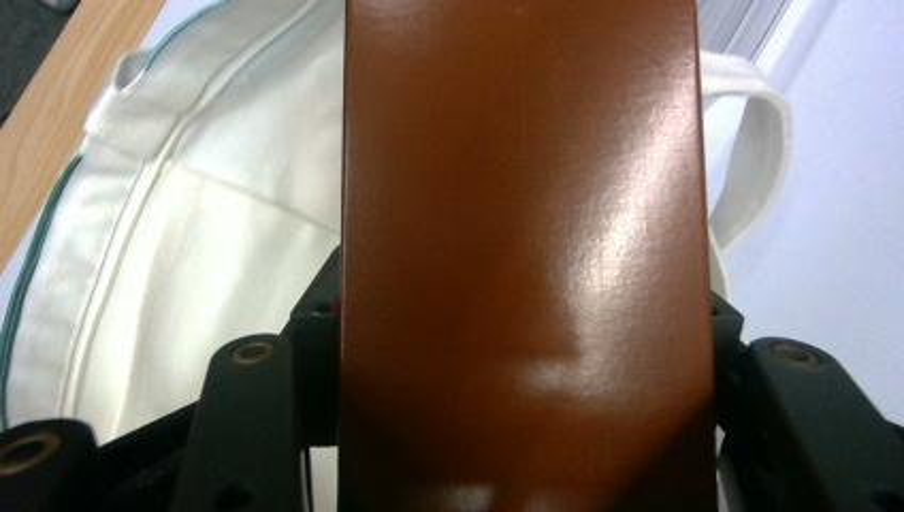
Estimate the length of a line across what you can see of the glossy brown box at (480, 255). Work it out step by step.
Real size ≈ 5.7 cm
Edges: (344, 255), (706, 255)
Size in pixels = 706 − 344 = 362 px
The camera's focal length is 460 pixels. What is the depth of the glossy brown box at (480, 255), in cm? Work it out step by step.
Distance from the camera = focal length × real size ÷ size in pixels = 460 × 5.7 ÷ 362 = 7.2 cm
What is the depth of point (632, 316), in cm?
7.1
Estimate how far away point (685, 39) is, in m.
0.074
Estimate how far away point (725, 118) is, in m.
0.255
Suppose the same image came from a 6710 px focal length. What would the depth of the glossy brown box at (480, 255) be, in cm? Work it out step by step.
Distance from the camera = focal length × real size ÷ size in pixels = 6710 × 5.7 ÷ 362 = 105.7 cm
